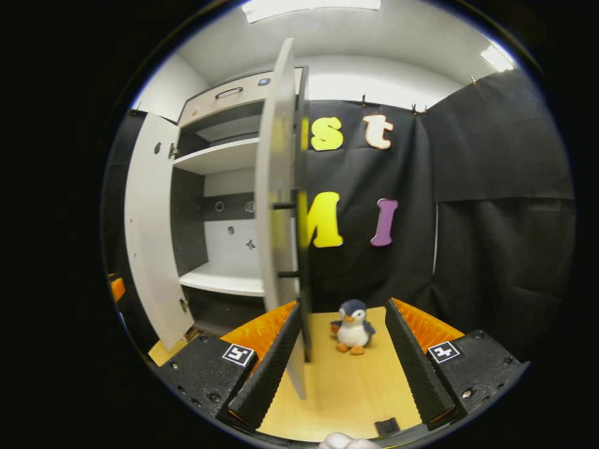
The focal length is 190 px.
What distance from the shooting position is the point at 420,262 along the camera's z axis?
39.77 inches

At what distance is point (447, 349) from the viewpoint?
4.6 centimetres

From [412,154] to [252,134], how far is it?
3.300 feet

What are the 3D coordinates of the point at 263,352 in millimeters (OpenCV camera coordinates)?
(-25, 77, 78)

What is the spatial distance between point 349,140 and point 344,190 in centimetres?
38.1

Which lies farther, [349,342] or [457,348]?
[349,342]

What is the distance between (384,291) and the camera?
103.8 cm

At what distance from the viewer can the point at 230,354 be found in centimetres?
6.4

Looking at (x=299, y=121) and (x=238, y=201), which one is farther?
(x=238, y=201)

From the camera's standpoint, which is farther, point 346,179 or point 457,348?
point 346,179

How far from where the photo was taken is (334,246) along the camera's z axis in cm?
106.0

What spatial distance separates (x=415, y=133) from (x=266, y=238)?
4.446 ft

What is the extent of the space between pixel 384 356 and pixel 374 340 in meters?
0.102

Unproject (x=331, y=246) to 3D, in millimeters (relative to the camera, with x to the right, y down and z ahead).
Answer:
(178, 138, 1062)

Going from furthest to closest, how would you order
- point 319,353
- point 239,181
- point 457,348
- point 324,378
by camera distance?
point 239,181
point 319,353
point 324,378
point 457,348

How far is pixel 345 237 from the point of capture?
1.049 m

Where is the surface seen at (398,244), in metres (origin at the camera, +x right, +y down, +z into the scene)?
(0.589, 0.133, 1.021)

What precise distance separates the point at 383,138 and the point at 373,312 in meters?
1.154

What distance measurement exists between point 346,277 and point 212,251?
76.9 cm

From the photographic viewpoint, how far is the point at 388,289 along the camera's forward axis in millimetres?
1035

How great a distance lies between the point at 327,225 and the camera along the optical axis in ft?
3.464

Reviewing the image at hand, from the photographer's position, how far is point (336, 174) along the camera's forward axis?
1.038m

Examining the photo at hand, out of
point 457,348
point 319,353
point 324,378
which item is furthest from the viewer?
point 319,353
